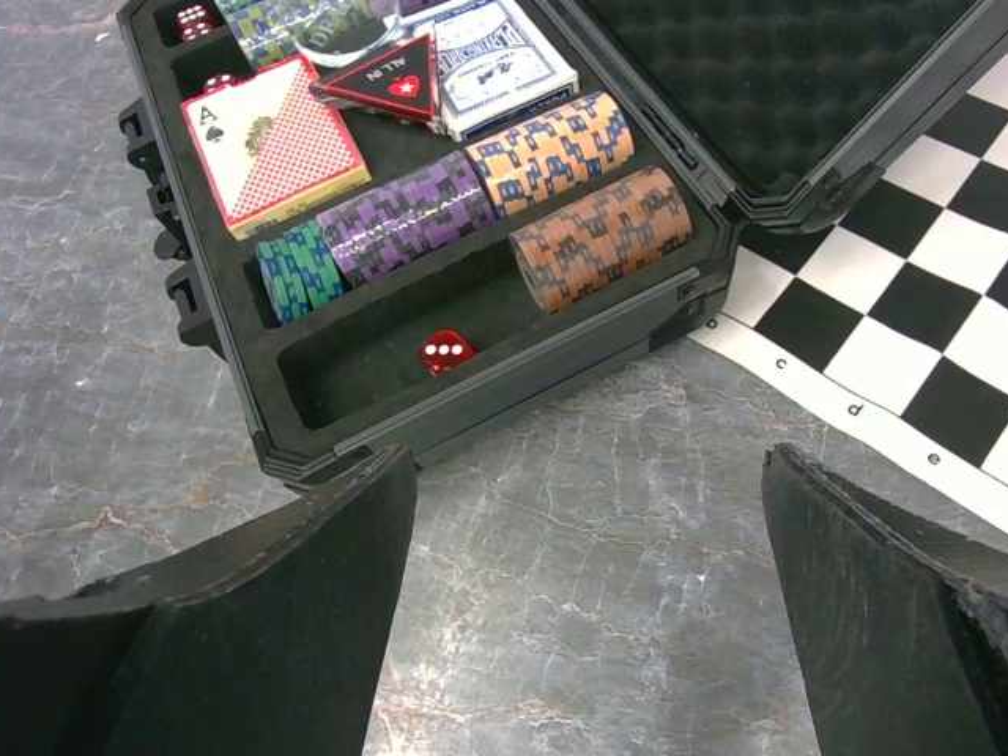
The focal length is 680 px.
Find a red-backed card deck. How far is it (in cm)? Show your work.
Position in the image: (281, 158)
Opposite edges: (207, 173), (337, 114)
Size in pixels = sqrt((337 - 207)^2 + (173 - 114)^2) = 143 px
Real size ≈ 6.4 cm
Distance from the camera = focal length * real size / size in pixels = 680 * 6.4 / 143 = 30.4 cm
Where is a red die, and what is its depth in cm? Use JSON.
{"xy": [448, 350], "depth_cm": 27.1}
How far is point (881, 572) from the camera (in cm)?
8.8
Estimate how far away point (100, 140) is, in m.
0.437
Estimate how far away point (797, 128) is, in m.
0.287
